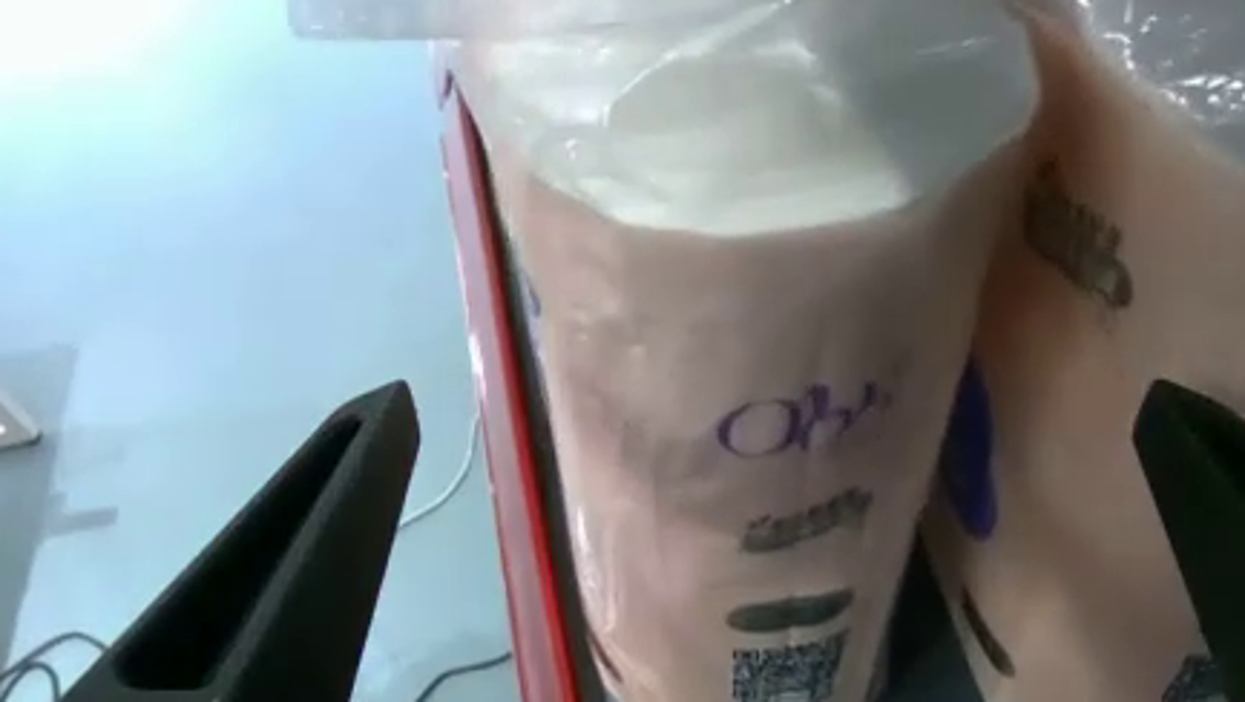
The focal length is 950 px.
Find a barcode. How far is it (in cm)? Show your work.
Pixel: (789, 674)
Endpoints: (734, 687), (839, 667)
Size in pixels = √((839 - 734)² + (687 - 667)²) = 107 px
Real size ≈ 2.5 cm
Depth = focal length × real size / size in pixels = 950 × 2.5 / 107 = 22.2 cm
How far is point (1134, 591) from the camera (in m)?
0.192
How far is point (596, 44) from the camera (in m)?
0.122
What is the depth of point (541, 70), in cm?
12.3
